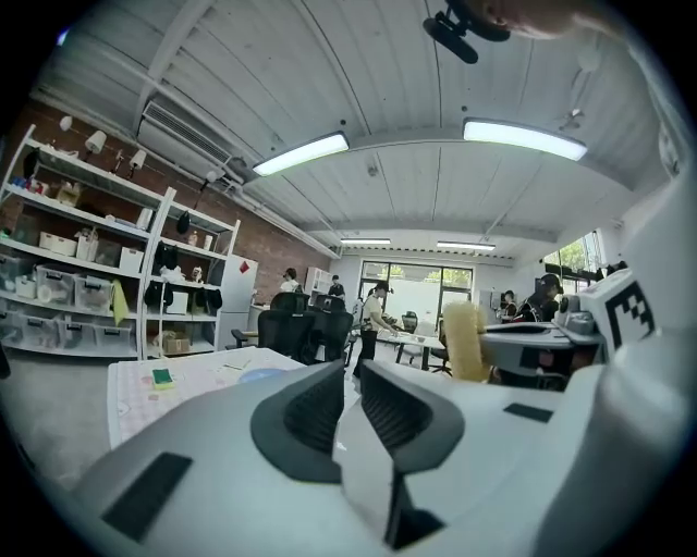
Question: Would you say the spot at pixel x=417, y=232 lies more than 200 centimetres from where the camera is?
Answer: Yes

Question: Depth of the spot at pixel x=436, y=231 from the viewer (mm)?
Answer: 2698 millimetres

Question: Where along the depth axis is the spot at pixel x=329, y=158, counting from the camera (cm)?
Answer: 155.4 centimetres

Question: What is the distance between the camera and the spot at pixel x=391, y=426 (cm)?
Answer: 6.5 centimetres

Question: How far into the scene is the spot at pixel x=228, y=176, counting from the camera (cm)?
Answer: 190.7 centimetres

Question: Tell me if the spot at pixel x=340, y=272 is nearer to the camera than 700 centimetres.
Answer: Yes

